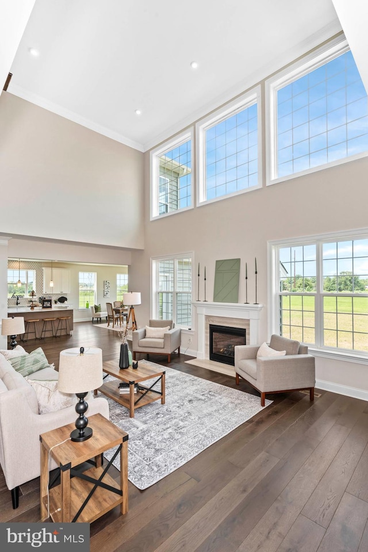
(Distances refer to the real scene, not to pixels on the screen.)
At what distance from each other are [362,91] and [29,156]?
6.19m

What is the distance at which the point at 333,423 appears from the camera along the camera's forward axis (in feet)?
10.4

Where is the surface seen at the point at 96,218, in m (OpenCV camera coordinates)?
(-2.20, -1.44, 6.80)

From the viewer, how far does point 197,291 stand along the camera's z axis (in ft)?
20.5

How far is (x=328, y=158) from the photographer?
14.3 feet

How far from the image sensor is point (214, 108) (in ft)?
19.7

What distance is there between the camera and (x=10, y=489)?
1.94 meters

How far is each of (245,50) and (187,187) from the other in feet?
9.36

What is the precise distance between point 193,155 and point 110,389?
5.34m

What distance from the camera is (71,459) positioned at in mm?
1671

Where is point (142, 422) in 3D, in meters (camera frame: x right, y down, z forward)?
(-0.49, 1.72, 3.16)

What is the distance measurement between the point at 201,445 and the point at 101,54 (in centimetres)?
617

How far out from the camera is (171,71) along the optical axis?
16.8ft

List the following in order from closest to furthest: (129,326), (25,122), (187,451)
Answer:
1. (187,451)
2. (25,122)
3. (129,326)

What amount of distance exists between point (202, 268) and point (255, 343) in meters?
2.06

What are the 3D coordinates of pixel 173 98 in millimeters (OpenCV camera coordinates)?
(-233, -3888, 5898)

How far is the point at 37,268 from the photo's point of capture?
11.1 meters

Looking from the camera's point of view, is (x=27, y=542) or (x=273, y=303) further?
(x=273, y=303)

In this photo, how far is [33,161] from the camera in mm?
5766

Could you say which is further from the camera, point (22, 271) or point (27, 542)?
point (22, 271)

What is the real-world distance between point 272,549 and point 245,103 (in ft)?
21.5

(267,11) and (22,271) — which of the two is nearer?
(267,11)

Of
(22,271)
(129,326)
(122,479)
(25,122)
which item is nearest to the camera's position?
(122,479)
